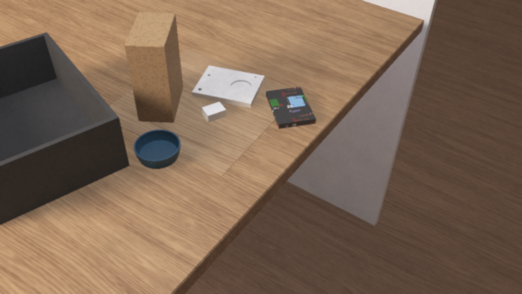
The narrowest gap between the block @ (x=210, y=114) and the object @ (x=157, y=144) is 7.0 cm.
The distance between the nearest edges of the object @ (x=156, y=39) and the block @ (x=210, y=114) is 4.3 cm.
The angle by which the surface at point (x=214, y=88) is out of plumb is 90°.
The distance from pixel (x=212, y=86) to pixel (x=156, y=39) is 16.8 cm.
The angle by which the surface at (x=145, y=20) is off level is 0°.
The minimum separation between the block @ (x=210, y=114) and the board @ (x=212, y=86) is 1.7 cm.
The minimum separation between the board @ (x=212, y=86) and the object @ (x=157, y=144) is 11.6 cm.
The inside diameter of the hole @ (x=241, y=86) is 3.8 cm.
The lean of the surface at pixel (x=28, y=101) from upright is 90°.
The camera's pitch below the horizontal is 43°.
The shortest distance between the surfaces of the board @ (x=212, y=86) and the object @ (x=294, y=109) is 1.5 cm.
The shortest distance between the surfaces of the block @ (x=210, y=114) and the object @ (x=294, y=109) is 7.8 cm.
